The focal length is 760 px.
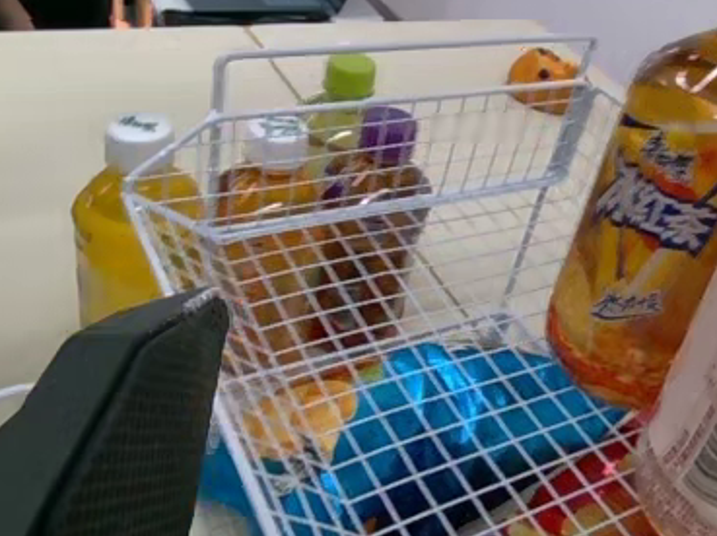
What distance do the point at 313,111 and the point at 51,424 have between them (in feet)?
0.747

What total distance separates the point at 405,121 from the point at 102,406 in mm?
321

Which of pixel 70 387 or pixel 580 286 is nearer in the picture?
pixel 70 387

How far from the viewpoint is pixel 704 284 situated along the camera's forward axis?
0.220 m

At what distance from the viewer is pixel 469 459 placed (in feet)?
1.026

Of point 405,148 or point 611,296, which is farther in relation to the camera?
point 405,148

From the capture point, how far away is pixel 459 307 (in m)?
0.491

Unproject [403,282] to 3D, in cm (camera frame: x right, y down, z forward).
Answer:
(2.5, 0.8, 41.0)

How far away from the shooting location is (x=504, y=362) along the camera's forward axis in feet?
1.098

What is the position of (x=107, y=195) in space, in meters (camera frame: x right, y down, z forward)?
(-0.110, -0.033, 0.349)

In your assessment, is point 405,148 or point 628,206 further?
point 405,148

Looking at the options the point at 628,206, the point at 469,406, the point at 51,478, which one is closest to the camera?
the point at 51,478

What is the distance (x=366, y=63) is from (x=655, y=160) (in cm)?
23.0

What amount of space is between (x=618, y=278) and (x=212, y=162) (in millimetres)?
149

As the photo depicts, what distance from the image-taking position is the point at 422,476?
279 mm

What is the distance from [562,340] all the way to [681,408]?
0.190 ft

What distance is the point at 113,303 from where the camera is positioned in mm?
368

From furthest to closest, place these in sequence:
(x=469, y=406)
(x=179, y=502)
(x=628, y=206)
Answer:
1. (x=469, y=406)
2. (x=628, y=206)
3. (x=179, y=502)

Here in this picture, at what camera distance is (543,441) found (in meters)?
0.323

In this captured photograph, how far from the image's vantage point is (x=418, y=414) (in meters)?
0.306

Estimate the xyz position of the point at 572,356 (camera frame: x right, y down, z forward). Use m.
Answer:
(0.074, 0.031, 0.258)

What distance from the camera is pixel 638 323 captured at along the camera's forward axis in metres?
0.236

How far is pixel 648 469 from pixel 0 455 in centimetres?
20.2
